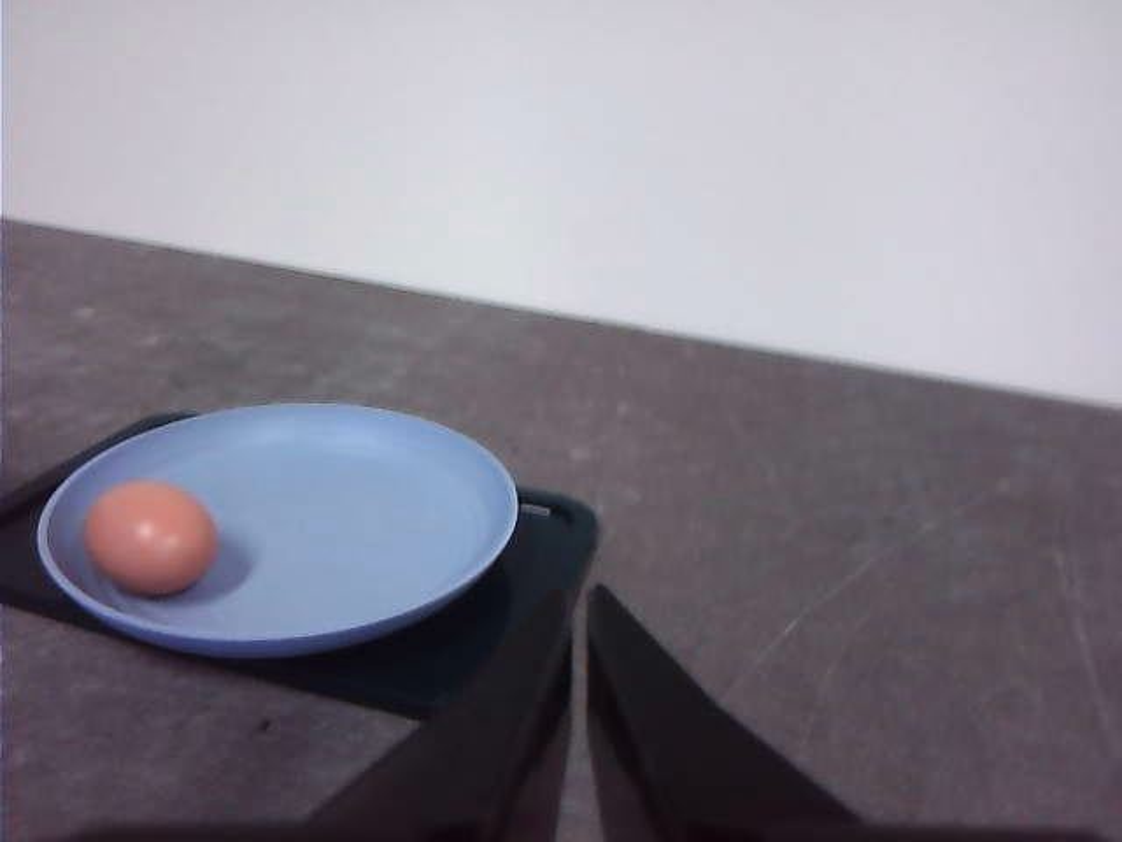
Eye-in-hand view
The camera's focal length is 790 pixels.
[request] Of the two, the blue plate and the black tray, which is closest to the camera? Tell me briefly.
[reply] It's the black tray.
